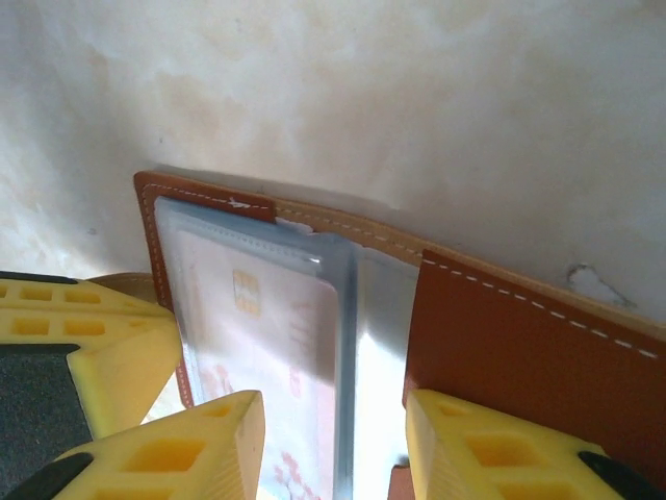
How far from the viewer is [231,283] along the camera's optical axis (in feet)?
0.370

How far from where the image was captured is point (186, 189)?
0.400ft

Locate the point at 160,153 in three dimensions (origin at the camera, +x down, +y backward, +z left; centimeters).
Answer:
(-3.2, -12.8, 5.4)

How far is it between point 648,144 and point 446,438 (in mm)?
56

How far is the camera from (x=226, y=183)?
0.383 ft

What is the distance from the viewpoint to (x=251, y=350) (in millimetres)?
117

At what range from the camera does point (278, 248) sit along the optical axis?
0.099 meters

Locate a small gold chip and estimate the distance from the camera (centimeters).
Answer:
[246,292], 11.0 centimeters

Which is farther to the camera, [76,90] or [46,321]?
[76,90]

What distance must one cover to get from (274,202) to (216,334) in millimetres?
47

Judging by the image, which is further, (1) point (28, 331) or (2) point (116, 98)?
(2) point (116, 98)

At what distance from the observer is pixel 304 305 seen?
99 mm

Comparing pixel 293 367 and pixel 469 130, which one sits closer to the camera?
pixel 469 130

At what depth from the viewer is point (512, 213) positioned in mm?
77

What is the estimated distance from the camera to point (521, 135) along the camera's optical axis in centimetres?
7.2

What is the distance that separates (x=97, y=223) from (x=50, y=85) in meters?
0.053

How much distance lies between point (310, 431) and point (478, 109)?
0.093 meters

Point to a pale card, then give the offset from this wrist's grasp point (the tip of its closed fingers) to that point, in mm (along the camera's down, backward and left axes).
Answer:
(250, 323), offset (-16, -20, 24)

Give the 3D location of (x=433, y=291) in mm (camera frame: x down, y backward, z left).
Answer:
(8, -85, -21)
